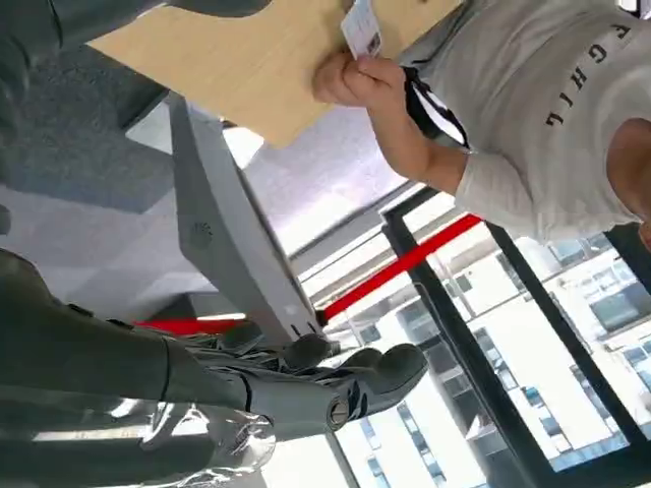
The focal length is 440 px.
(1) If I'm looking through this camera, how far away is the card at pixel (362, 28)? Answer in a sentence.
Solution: The range from the camera to the card at pixel (362, 28) is 0.54m.
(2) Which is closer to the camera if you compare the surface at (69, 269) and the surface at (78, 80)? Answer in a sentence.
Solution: Between the surface at (69, 269) and the surface at (78, 80), the lens is nearest to the surface at (78, 80).
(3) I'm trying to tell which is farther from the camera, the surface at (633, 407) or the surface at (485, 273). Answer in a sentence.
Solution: Between the surface at (633, 407) and the surface at (485, 273), the greater distance from the camera belongs to the surface at (485, 273).
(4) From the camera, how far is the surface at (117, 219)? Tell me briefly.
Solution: The surface at (117, 219) is at a depth of 2.00m.
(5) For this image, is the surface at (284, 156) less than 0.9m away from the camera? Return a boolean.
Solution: False
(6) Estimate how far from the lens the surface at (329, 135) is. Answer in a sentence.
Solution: From the look of it, the surface at (329, 135) is 2.29m from the camera.
